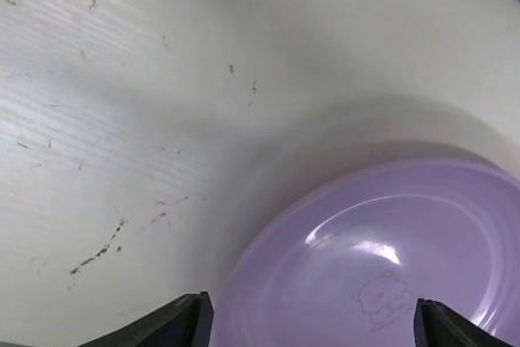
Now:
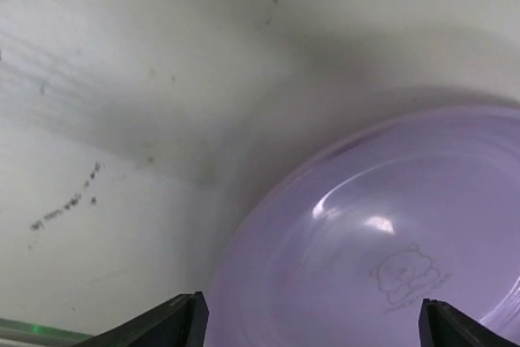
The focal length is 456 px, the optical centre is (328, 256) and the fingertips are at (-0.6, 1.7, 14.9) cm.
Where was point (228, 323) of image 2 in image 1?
[232, 341]
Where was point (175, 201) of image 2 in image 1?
[184, 245]
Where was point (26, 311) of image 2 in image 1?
[65, 342]
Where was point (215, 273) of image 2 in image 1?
[220, 295]
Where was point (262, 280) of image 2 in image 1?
[261, 303]
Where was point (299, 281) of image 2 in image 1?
[293, 304]
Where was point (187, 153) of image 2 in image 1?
[193, 206]
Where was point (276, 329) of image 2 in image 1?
out of view
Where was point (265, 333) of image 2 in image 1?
out of view
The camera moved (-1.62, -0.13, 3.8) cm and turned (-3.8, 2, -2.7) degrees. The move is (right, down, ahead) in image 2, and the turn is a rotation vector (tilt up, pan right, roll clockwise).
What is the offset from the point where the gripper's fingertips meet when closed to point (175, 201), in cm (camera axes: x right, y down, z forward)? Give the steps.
Same point in image 1: (184, 245)
Lens distortion: small
With the camera's turn undone = (184, 245) rotated by (3.8, -2, 2.7) degrees = (167, 207)
Disparity in x = 167 − 175 = -8 px, too small to triangulate
Estimated depth ≈ 17.9 cm
Right of the camera = (x − centre x) × depth / focal length = (175 − 328) × 17.9 / 456 = -6.0 cm
Down from the camera = (y − centre y) × depth / focal length = (201 − 256) × 17.9 / 456 = -2.2 cm
Offset = (right, down, depth) − fingertips = (-6.0, -2.2, 17.9) − (-0.6, 1.7, 14.9) = (-5.4, -3.9, 3.0) cm
Would the fingertips close on that exact spot? no
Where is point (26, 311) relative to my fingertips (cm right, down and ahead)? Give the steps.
Same point in image 1: (65, 342)
Lens distortion: small, but the point shifts too little to triangulate reliably
Estimated depth ≈ 19.5 cm
Right of the camera ≈ -13.1 cm
Down from the camera ≈ 2.4 cm
Offset = (right, down, depth) − fingertips = (-13.1, 2.4, 19.5) − (-0.6, 1.7, 14.9) = (-12.5, 0.7, 4.6) cm
Would the fingertips close on that exact spot? no
